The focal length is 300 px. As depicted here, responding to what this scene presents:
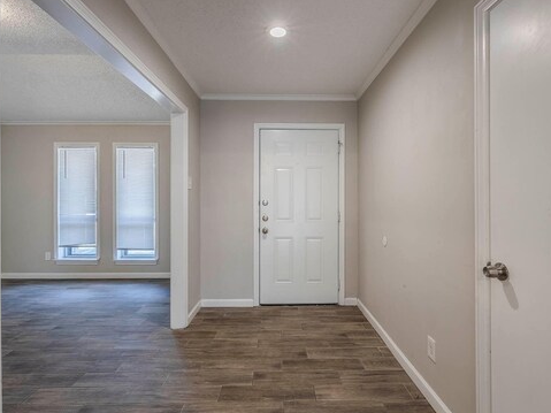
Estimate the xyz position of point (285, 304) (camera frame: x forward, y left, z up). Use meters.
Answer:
(3.56, -0.12, -1.13)

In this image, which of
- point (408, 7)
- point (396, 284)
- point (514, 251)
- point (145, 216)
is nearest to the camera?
point (514, 251)

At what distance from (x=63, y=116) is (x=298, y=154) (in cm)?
374

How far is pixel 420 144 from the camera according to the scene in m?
1.95

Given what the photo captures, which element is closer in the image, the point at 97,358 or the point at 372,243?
the point at 97,358

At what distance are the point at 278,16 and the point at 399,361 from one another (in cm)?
258

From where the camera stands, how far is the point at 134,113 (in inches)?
174

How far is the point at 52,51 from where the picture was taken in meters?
2.57

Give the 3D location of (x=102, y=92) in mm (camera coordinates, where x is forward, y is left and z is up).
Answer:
(3629, 2057, 1362)

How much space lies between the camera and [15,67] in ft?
9.73

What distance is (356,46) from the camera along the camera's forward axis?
2.34 meters

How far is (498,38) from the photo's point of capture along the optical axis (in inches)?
48.2

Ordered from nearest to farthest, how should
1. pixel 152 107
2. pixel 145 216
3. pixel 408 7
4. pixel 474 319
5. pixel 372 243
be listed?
pixel 474 319, pixel 408 7, pixel 372 243, pixel 152 107, pixel 145 216

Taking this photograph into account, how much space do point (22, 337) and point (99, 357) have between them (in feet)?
3.22

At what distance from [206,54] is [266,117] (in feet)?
3.64

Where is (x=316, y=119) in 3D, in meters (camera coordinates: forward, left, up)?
(3.48, -0.48, 1.01)

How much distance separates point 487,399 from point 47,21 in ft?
11.1

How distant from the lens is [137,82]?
214 centimetres

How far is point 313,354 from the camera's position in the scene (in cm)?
243

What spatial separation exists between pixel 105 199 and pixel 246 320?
324 cm

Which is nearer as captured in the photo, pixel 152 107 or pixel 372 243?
pixel 372 243

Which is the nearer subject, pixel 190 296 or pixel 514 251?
pixel 514 251

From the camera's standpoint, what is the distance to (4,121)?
4727 millimetres
